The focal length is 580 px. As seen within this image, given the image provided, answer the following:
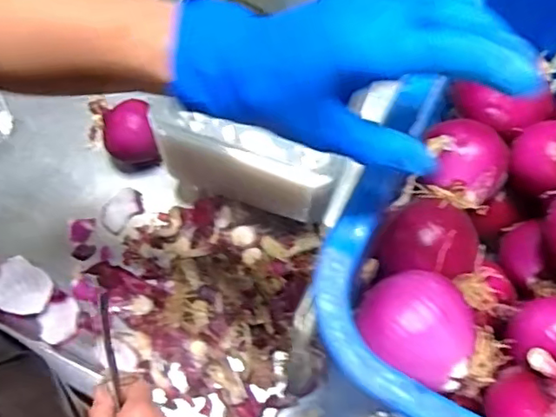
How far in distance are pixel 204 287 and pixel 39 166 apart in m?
0.252

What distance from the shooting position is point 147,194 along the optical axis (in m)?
0.656

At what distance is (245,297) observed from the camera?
57.9 cm

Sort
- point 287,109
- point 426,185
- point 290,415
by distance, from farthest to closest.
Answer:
point 290,415
point 426,185
point 287,109

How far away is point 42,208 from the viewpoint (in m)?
0.651

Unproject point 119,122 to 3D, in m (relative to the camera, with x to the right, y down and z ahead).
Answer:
(-0.166, -0.090, 0.607)

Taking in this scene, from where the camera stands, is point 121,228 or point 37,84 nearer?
point 37,84

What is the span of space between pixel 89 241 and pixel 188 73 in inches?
15.24

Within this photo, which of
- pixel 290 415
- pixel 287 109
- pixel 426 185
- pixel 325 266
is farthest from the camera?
pixel 290 415

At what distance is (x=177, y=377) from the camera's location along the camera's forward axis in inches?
23.31

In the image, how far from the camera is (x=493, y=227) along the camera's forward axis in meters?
0.572

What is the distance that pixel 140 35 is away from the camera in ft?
1.000

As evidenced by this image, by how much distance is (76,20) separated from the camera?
0.317m

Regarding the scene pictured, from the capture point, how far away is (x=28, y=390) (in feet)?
1.492

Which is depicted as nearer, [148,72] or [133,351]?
[148,72]

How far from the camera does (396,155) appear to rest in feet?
0.957

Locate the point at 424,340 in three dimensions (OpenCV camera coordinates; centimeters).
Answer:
(10.7, 9.7, 42.3)

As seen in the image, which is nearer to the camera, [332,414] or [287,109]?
[287,109]

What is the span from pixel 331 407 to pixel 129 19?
431 mm

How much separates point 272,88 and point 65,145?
1.503 ft

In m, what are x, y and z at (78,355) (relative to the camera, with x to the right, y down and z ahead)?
(-0.203, 0.150, 0.590)

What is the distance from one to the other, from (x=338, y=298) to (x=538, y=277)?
0.951 feet

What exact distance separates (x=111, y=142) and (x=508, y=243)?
41.8cm
